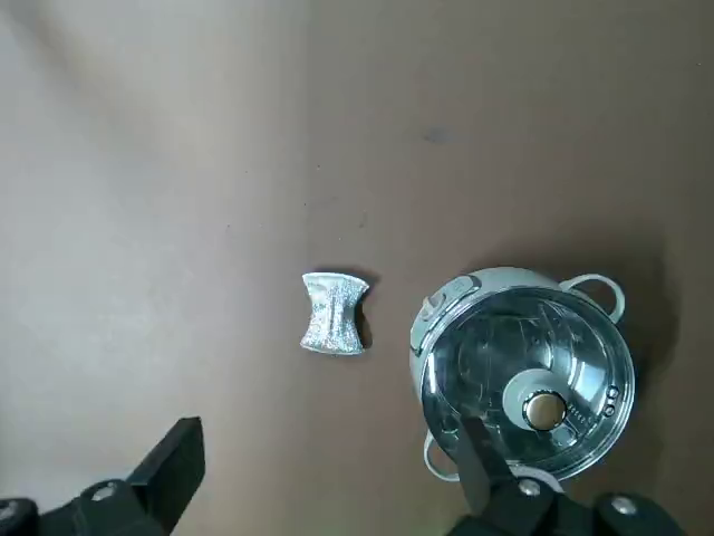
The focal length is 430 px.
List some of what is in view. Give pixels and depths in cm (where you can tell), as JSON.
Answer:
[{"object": "glass-lidded pot", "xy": [524, 381]}, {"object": "silver sponge", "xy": [333, 314], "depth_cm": 61.0}]

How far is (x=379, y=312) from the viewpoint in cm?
62.1

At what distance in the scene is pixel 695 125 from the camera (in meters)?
0.560

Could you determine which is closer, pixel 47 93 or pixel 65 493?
pixel 47 93

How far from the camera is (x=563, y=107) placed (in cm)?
56.6

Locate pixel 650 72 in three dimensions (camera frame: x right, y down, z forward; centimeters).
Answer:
(37.8, -25.6, 55.4)

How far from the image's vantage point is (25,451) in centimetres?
68.7

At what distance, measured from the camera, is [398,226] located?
602mm

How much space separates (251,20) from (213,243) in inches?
12.11

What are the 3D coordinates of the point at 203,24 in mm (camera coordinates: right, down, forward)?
(-209, -332, 579)

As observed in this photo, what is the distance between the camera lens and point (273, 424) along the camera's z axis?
2.152 feet

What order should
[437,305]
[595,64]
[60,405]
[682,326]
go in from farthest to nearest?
[60,405], [682,326], [595,64], [437,305]

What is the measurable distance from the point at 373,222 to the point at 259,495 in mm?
461

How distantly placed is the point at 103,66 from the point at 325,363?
0.522 meters

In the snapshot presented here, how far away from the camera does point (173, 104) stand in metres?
0.597

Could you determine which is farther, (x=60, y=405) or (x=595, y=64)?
(x=60, y=405)

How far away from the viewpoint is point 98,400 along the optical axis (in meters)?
0.668

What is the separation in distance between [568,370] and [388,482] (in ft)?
1.039
